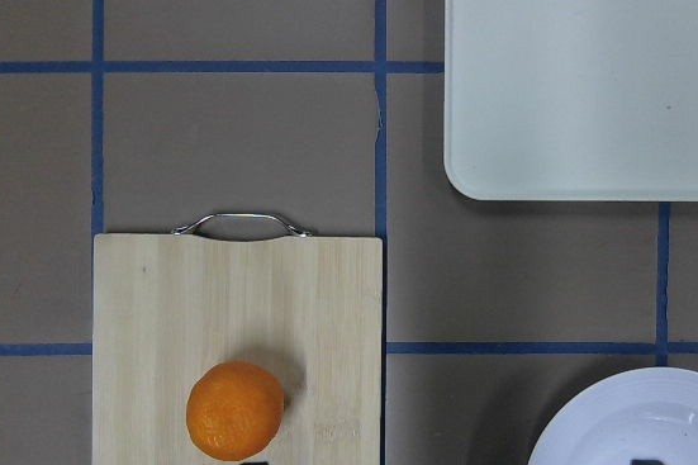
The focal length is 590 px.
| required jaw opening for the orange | 7.0 cm |
